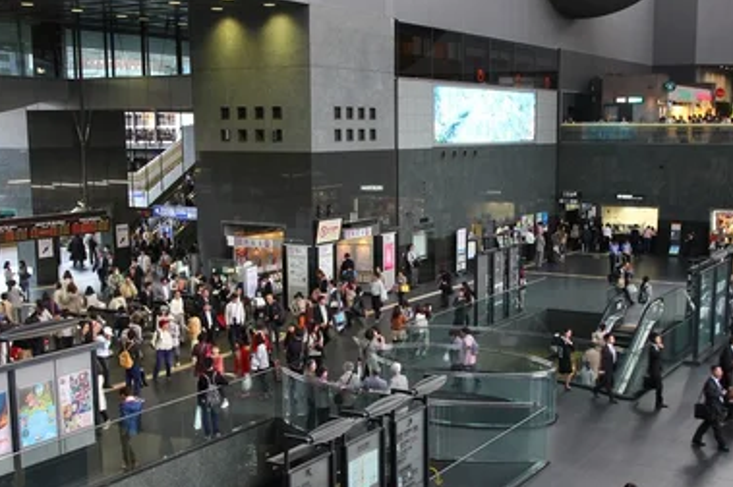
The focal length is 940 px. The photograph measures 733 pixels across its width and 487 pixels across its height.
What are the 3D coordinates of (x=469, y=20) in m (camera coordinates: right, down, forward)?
(3.31, -7.15, 30.47)

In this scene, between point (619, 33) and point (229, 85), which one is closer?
point (229, 85)

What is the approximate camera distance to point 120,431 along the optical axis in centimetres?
1258

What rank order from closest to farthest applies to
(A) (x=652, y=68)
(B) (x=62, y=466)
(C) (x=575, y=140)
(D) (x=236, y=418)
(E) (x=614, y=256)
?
(B) (x=62, y=466), (D) (x=236, y=418), (E) (x=614, y=256), (C) (x=575, y=140), (A) (x=652, y=68)

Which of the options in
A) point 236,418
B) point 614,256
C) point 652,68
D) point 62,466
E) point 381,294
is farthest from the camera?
point 652,68

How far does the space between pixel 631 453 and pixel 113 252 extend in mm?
18619

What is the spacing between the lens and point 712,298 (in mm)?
19761

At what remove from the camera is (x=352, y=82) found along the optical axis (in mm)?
25501

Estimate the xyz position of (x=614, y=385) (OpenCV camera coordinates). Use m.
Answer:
(4.44, 2.55, 16.57)

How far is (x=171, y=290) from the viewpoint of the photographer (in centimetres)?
2193

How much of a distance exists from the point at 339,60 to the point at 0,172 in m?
13.7

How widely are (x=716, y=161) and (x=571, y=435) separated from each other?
2302 cm

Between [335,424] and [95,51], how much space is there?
84.9 feet

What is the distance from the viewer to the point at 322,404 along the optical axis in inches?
569

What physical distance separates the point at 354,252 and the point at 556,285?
6.14 metres

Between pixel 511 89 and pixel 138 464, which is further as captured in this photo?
pixel 511 89

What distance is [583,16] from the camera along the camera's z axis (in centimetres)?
3612

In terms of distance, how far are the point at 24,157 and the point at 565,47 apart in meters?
20.2

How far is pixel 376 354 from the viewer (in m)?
16.3

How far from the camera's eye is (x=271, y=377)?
14.8 metres

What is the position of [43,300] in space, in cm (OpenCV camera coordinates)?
(-648, 116, 1941)

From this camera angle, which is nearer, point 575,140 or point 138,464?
point 138,464

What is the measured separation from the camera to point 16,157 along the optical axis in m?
32.1
